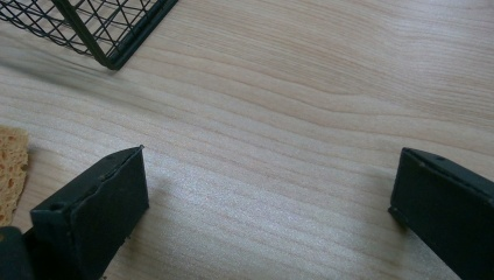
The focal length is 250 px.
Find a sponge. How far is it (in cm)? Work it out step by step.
Position in the image: (12, 169)
Opposite edges: (14, 127), (14, 211)
Span in pixels = 211 - 127 = 84 px
Real span ≈ 3.2 cm
Depth = focal length · real span / span in pixels = 250 · 3.2 / 84 = 9.5 cm
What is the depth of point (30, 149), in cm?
10.7
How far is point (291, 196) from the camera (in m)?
0.10
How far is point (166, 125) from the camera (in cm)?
11.2
